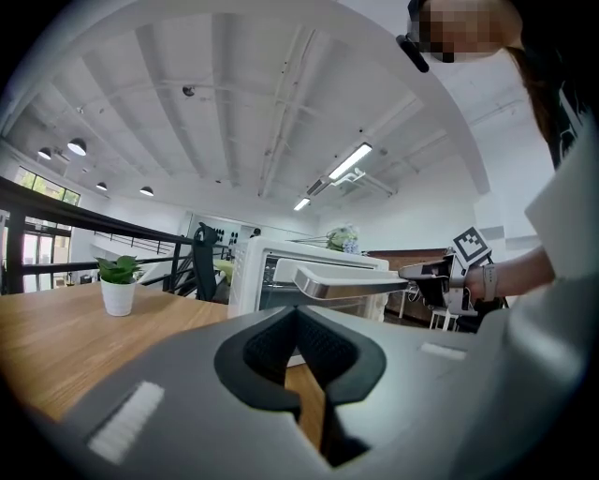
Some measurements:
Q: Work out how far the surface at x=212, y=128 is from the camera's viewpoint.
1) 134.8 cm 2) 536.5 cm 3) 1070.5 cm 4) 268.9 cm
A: 4
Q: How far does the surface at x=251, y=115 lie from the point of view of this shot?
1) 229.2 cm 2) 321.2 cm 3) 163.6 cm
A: 1
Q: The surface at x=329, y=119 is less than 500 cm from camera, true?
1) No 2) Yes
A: 2
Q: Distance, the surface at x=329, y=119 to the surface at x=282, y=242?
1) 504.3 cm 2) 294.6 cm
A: 2
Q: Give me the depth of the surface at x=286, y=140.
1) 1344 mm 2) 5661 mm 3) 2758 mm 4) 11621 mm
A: 3
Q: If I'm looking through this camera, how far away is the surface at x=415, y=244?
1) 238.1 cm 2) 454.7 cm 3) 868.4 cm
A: 1
